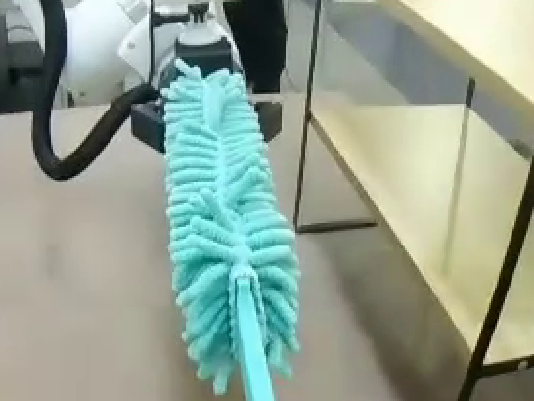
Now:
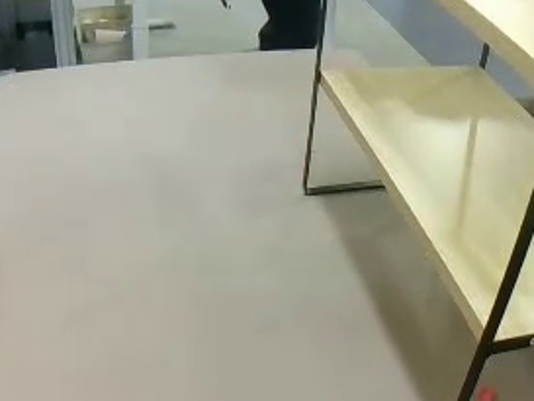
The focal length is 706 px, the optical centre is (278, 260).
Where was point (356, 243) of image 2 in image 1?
[347, 278]
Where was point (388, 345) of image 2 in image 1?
[379, 376]
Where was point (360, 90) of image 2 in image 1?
[349, 127]
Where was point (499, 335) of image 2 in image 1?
[488, 359]
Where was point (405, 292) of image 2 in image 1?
[396, 325]
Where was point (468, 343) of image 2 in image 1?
[457, 370]
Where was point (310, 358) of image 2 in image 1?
[302, 390]
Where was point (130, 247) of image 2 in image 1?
[124, 283]
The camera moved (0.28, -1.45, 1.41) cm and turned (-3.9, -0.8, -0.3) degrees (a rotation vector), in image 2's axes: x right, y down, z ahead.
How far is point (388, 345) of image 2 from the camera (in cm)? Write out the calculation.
Same point in image 1: (379, 376)
Lens distortion: small
Corrected for the turn = (379, 376) rotated by (3.9, 0.8, 0.3) degrees = (388, 328)
Parallax in y = 328 − 345 = -17 px
Pixels from centre = 328 − 260 = 68 px
Depth = (focal length × move down − pixels from centre × move ahead) ÷ parallax = (706 × (-1.45) − 68 × 1.41) ÷ (-17) = (-1023.7 − 95.88) ÷ (-17) = -1119.58 ÷ (-17) = 65.9 cm
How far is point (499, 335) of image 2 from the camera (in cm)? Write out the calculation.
Same point in image 1: (488, 359)
Lens distortion: too large to triangulate
Estimated depth ≈ 45.4 cm
